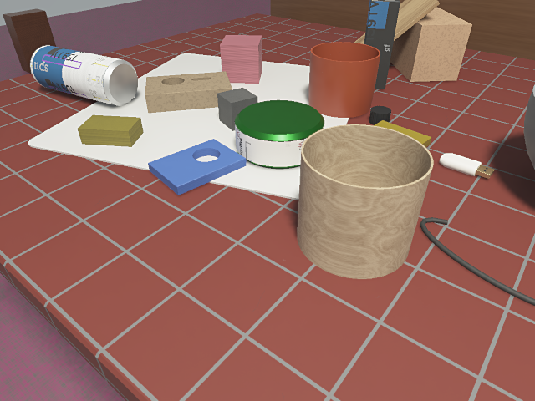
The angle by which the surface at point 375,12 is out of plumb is 0 degrees.
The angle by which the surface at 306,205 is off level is 90 degrees.
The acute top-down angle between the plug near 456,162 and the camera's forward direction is 50 degrees.
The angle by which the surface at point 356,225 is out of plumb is 0 degrees.
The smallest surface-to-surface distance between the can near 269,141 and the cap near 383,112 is 7.6cm.
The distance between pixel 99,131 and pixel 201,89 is 12.9cm.
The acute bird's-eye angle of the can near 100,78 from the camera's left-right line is 28 degrees.
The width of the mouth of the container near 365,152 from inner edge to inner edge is 7.8cm.
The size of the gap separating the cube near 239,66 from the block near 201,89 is 1.9cm.
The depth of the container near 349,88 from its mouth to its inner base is 6.0cm.
